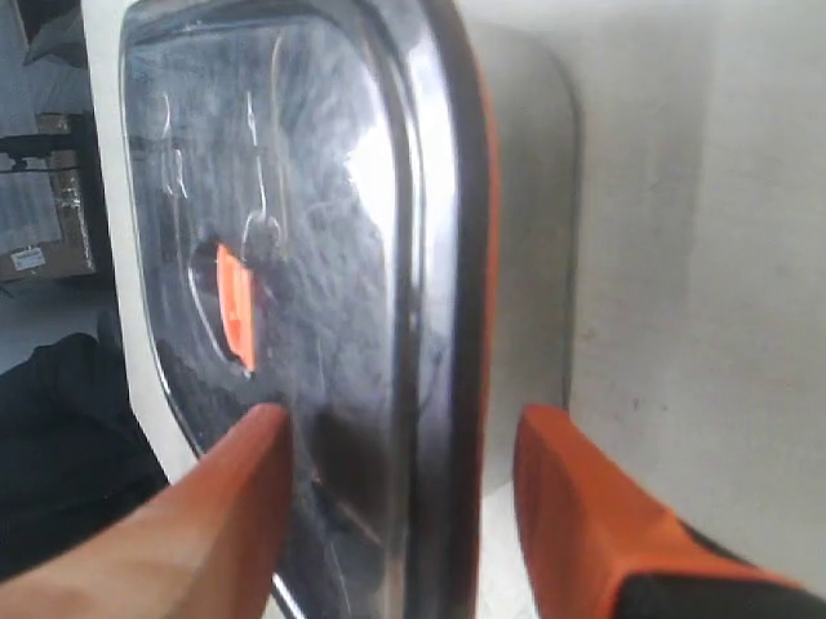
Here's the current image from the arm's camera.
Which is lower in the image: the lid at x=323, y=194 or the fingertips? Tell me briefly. The fingertips are lower in the image.
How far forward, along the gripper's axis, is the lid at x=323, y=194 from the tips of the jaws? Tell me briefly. About 1.1 centimetres, forward only.
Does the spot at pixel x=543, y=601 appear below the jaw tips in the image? Yes.
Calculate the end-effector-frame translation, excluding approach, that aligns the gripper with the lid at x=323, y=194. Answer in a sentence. The offset is 1.5 centimetres left and 4.7 centimetres up.
